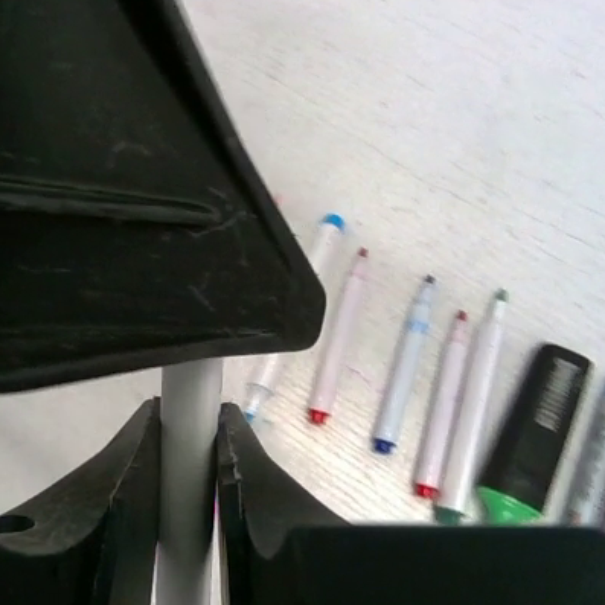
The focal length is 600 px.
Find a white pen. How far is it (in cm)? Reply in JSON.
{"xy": [354, 296], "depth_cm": 28.2}
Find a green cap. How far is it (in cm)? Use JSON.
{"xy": [502, 509], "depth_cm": 25.1}
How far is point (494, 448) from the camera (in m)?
0.26
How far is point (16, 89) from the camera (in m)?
0.07
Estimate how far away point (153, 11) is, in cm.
7.6
